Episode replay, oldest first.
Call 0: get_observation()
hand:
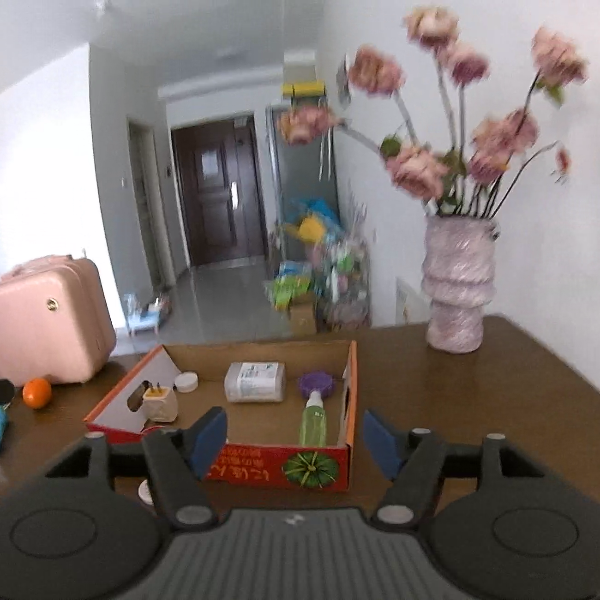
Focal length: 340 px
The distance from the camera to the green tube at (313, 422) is 422 mm.
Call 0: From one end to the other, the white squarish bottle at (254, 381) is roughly 89 mm.
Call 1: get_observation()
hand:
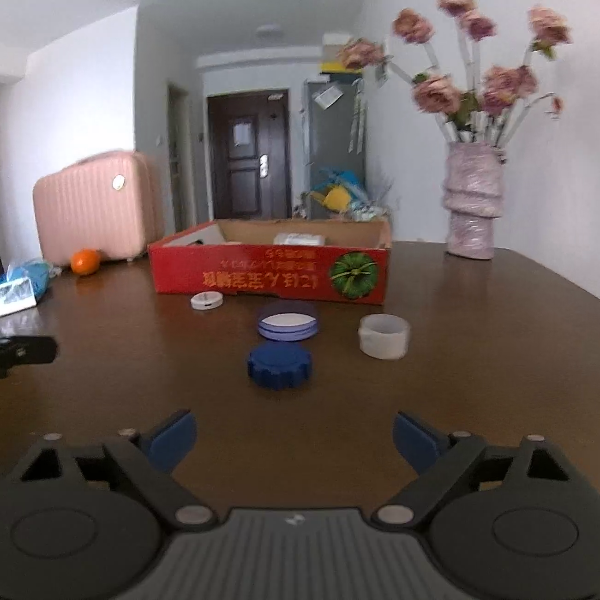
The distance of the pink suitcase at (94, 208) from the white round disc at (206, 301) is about 436 mm.
